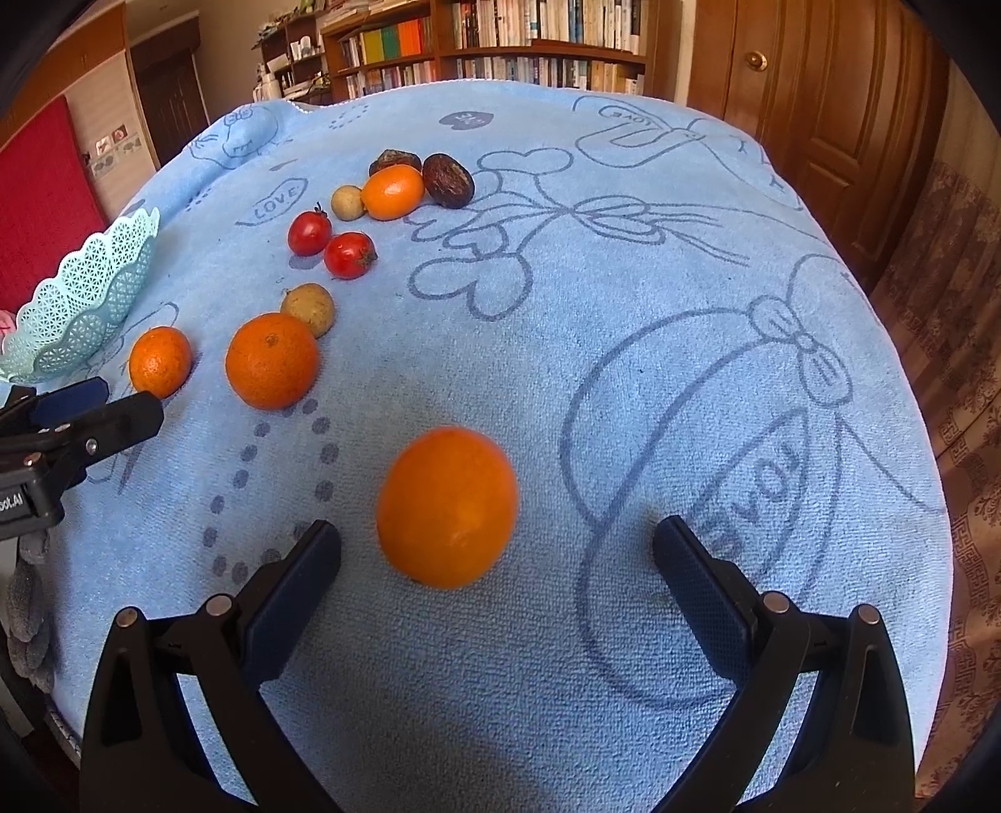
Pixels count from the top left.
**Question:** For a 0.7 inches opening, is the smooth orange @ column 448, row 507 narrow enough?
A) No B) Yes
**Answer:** A)

